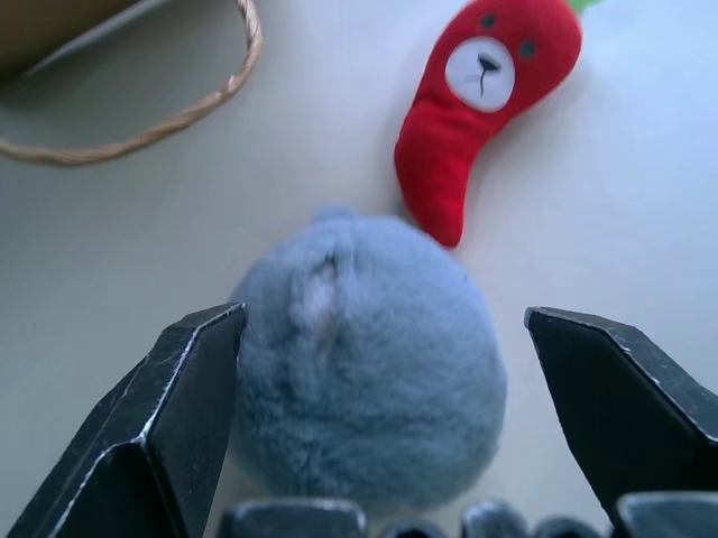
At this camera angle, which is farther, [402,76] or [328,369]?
[402,76]

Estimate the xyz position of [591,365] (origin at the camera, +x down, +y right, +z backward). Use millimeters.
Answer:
(17, 42, -79)

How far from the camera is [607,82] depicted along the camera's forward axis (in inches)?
7.16

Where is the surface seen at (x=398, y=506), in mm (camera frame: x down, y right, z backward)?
(47, 9, -86)

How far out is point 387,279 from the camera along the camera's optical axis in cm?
10.3

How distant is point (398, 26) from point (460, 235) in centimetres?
11.9

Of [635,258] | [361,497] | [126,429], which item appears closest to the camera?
[126,429]

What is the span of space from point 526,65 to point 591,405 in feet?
0.471

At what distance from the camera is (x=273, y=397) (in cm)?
9.2

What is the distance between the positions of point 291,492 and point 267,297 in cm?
3.9

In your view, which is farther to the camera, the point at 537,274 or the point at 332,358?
the point at 537,274

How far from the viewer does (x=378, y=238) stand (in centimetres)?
10.5

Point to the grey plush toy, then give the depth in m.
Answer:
(368, 365), 0.093 m

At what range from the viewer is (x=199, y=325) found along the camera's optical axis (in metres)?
0.079

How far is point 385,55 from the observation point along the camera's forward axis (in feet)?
0.684

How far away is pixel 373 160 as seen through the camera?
185 mm

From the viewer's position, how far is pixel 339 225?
10.5 cm
